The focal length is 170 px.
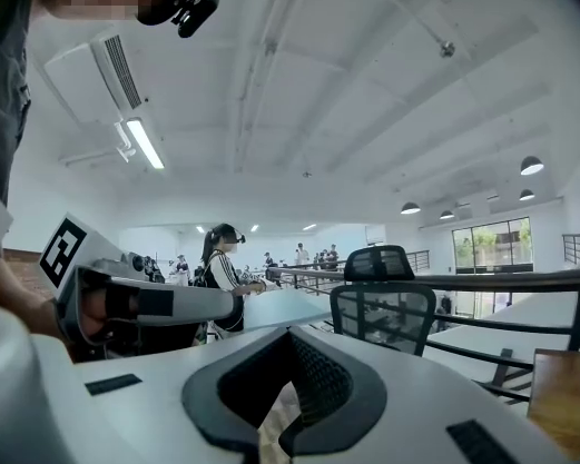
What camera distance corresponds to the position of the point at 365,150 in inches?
150.72

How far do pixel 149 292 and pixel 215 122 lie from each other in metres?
3.463

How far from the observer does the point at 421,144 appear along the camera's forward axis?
10.788 feet

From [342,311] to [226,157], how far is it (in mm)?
3764

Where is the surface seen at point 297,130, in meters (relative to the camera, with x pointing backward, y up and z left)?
(-3.184, 2.072, -0.158)

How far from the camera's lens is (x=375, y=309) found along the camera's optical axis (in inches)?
29.59

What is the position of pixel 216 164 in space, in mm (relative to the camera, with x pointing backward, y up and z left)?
(-3590, 1586, 1682)

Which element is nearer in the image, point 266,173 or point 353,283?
point 353,283

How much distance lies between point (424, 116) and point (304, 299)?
4.178m

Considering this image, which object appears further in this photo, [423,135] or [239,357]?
[423,135]

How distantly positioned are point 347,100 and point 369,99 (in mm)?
406

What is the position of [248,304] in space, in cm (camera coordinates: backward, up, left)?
(-142.4, -65.9, 37.9)

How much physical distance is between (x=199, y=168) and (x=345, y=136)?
11.212ft

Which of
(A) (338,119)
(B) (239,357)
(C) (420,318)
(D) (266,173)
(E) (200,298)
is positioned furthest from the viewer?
(D) (266,173)

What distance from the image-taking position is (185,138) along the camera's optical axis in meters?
2.746

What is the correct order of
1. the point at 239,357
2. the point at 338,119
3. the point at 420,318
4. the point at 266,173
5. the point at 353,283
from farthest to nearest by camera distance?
the point at 266,173, the point at 338,119, the point at 353,283, the point at 420,318, the point at 239,357

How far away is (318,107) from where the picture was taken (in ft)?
8.885

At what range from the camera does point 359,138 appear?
11.459ft

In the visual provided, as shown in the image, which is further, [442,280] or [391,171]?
[391,171]

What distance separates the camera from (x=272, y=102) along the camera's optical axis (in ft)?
8.245

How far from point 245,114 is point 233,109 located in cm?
22.2

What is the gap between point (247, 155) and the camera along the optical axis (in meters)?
3.597

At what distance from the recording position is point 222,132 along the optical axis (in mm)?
2862
